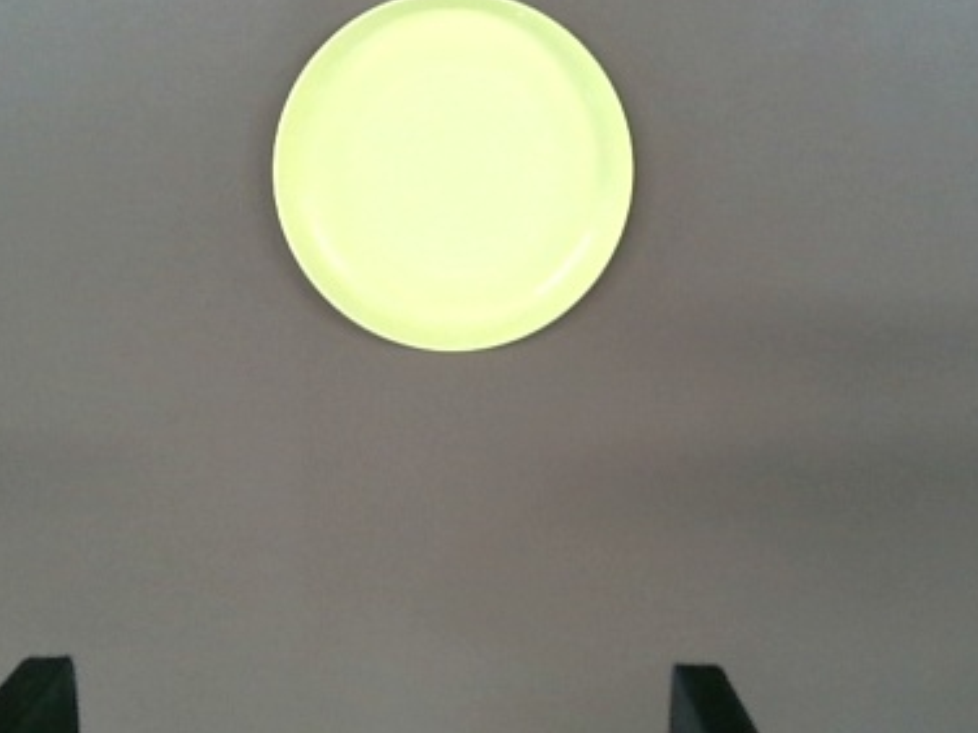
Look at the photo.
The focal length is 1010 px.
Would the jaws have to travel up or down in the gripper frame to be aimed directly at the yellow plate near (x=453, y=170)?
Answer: up
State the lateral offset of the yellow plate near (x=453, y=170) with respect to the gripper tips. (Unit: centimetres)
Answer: 1.6 cm right
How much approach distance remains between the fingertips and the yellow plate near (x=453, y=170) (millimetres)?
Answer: 380 mm
